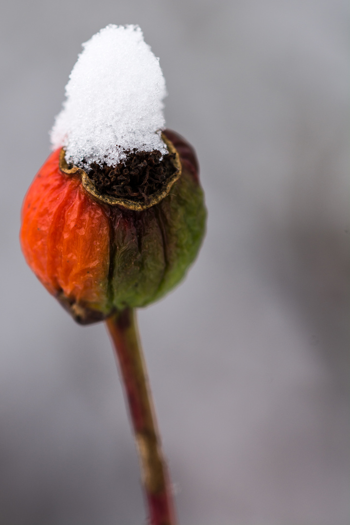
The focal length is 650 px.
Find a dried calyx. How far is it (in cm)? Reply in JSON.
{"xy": [130, 177], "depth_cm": 5.8}
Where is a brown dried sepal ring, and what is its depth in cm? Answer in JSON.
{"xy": [123, 199], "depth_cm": 5.8}
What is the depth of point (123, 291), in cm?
6.2
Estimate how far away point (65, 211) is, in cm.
5.9
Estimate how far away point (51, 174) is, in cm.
6.1
